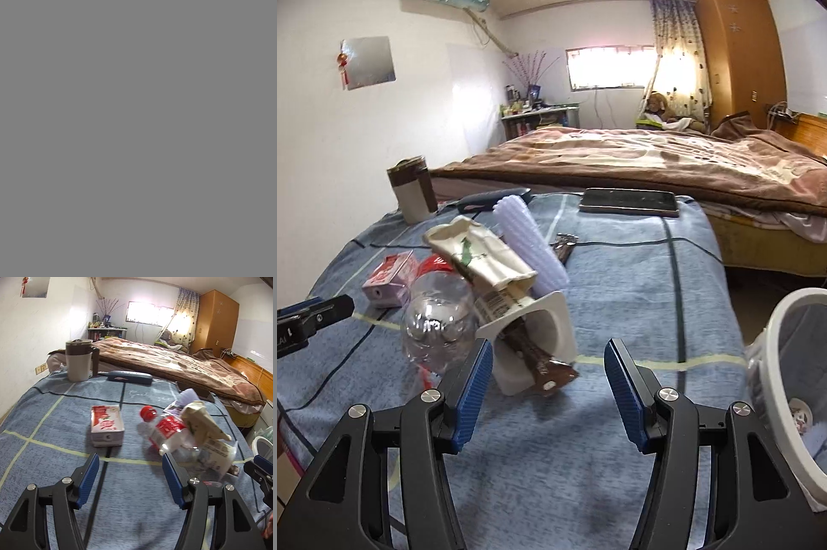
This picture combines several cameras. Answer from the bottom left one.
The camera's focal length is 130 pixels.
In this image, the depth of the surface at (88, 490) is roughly 74 mm.
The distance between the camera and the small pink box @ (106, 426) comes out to 194 mm.
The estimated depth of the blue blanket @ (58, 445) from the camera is 184 mm.
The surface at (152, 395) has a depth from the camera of 363 mm.
